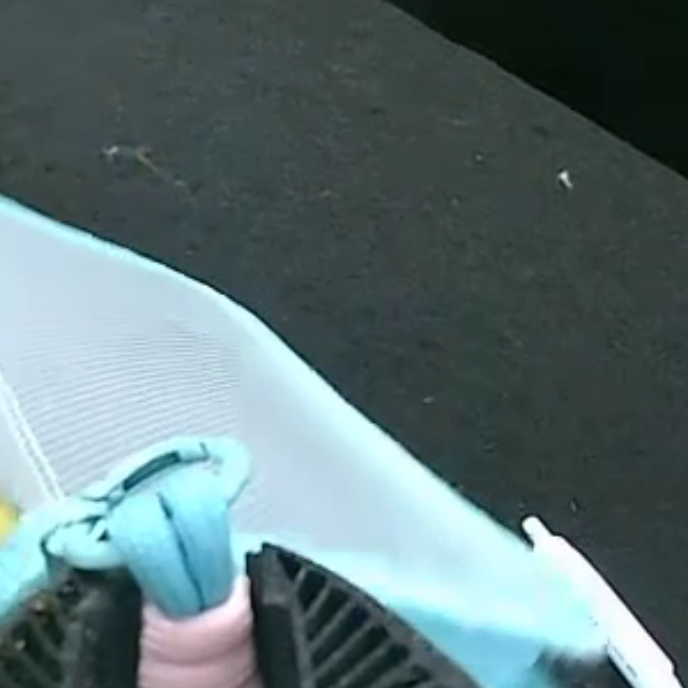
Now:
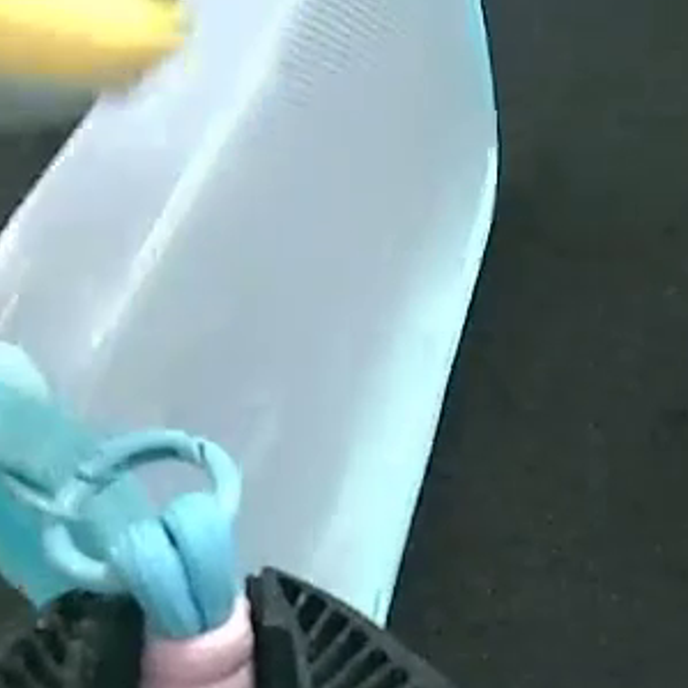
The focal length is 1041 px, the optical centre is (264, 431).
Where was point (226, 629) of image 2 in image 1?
moved
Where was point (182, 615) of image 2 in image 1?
moved
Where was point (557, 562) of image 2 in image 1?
hidden
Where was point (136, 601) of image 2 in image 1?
moved
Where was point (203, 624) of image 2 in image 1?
moved
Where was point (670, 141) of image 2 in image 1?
[412, 264]
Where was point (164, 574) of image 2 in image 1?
moved
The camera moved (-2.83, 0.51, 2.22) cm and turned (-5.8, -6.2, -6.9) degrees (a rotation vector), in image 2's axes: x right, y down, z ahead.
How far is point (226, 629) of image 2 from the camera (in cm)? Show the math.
In image 1: it moved, so can't triangulate
Depth ≈ 13.0 cm
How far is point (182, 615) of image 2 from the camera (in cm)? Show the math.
In image 1: it moved, so can't triangulate
Depth ≈ 12.7 cm
